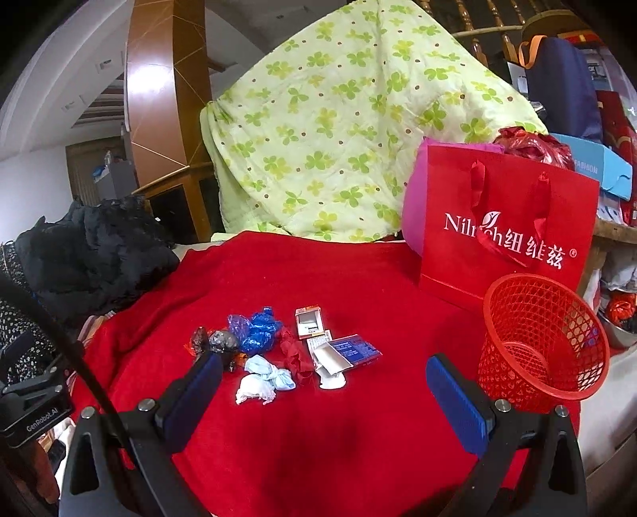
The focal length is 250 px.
which farther the surface at (278, 148) or the surface at (215, 446) = The surface at (278, 148).
camera range to the surface at (501, 176) = 30.3 centimeters.
extra depth of the surface at (287, 267) over the surface at (271, 384) = 41.8 centimeters.
